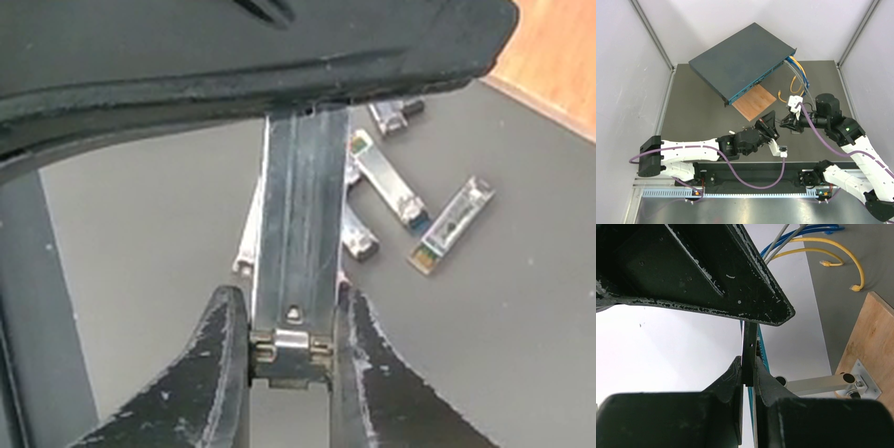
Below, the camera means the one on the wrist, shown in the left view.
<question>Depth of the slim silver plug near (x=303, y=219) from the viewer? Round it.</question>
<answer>5 inches</answer>
